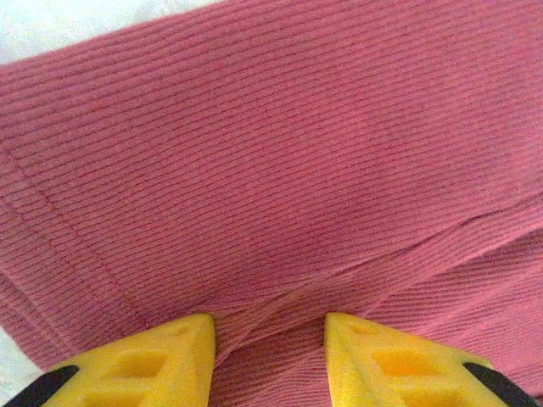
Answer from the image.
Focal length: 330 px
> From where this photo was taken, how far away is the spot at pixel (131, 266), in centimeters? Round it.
8 centimeters
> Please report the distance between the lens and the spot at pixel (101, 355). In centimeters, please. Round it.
7 centimeters
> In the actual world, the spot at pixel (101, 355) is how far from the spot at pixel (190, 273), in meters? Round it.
0.03 meters
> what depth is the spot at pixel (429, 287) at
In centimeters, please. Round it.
10 centimeters
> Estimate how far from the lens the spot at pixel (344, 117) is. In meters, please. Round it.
0.08 meters
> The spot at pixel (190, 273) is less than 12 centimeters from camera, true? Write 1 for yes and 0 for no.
1
